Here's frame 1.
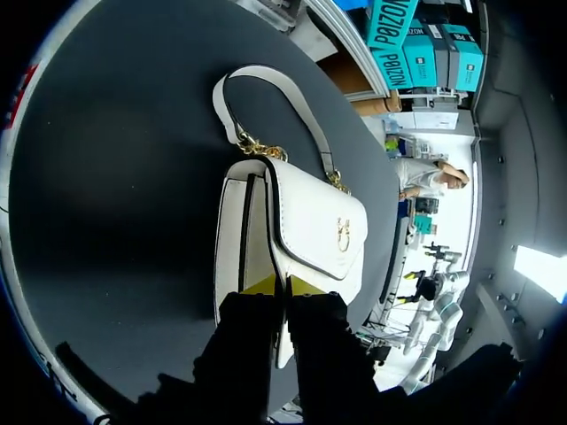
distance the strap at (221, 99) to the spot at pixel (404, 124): 5087 mm
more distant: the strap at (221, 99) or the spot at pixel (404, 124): The spot at pixel (404, 124)
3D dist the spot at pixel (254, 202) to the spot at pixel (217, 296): 84 mm
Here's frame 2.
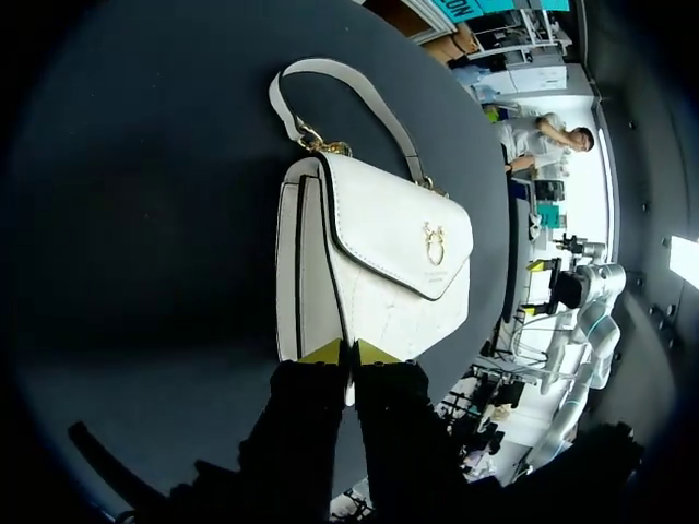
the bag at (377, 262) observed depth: 110 mm
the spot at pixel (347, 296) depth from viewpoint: 104 mm
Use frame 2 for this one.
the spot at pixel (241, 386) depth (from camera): 129 mm
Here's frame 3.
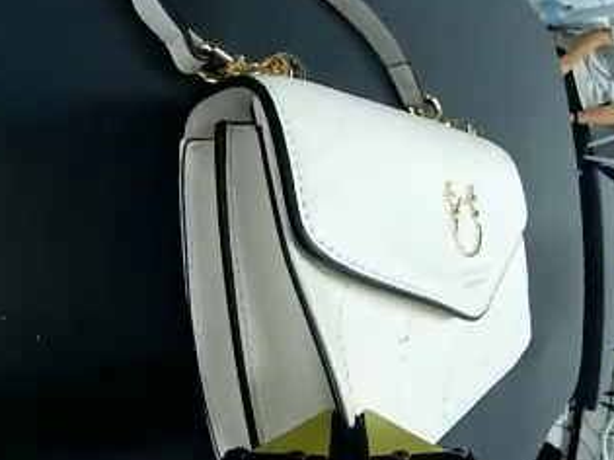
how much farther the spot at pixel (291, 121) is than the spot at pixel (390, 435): 31 mm
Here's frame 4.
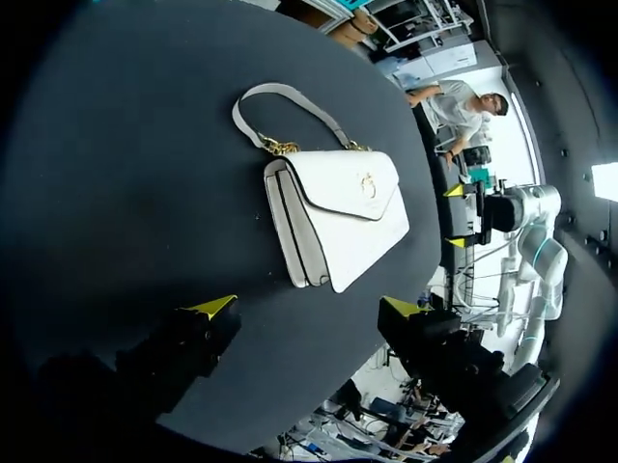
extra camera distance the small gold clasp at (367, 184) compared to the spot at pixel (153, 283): 99 mm
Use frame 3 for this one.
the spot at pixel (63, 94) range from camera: 114 mm
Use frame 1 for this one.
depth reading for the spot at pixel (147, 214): 97 mm
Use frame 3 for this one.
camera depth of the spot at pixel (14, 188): 103 mm
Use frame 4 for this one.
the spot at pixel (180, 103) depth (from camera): 140 mm
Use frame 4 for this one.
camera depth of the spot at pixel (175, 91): 134 mm
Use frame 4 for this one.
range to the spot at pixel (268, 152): 206 mm
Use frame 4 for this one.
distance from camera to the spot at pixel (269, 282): 199 mm
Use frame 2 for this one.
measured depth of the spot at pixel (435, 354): 323 mm
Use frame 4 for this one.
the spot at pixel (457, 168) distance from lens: 1533 mm
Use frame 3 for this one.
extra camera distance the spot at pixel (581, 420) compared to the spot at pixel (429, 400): 3630 mm
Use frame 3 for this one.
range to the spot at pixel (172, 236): 139 mm
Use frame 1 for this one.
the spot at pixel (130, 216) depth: 88 mm
